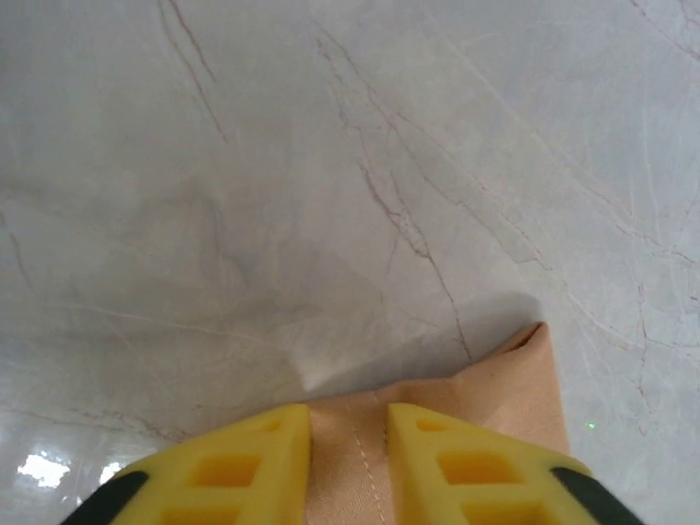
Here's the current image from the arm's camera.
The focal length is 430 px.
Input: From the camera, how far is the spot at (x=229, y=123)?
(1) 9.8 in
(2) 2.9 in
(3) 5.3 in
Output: 2
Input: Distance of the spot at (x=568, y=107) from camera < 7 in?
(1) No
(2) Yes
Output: 2
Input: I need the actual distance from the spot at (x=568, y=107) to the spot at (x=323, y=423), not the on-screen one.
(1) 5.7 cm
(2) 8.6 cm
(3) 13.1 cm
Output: 2
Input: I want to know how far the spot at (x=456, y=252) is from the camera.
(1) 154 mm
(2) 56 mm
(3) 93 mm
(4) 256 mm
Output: 3
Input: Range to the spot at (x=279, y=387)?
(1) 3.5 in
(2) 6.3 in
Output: 1
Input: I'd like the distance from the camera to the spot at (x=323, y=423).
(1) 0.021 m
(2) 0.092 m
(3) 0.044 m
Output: 2
